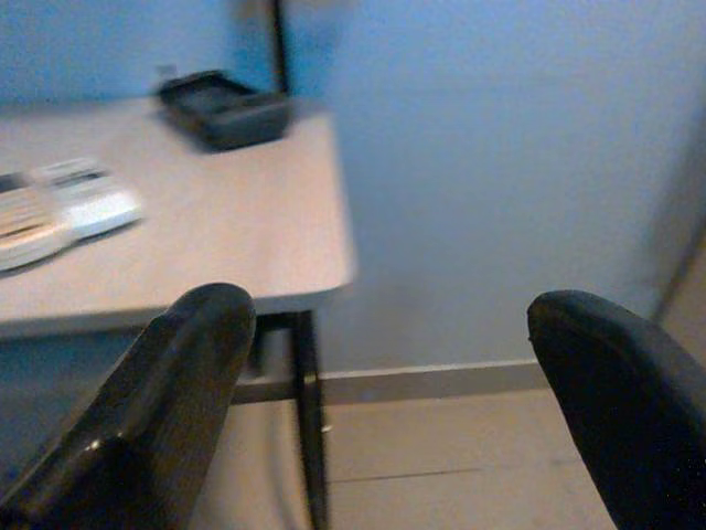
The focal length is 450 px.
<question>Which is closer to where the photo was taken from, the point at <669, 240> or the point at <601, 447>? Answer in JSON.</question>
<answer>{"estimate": "point at <601, 447>"}</answer>
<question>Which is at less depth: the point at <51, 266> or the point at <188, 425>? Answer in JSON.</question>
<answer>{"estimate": "point at <188, 425>"}</answer>
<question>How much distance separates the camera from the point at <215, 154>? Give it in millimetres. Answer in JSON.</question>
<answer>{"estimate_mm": 407}</answer>
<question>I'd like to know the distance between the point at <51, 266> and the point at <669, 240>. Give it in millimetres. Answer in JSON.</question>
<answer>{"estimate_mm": 942}</answer>
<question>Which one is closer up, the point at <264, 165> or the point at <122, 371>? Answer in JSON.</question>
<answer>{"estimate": "point at <122, 371>"}</answer>
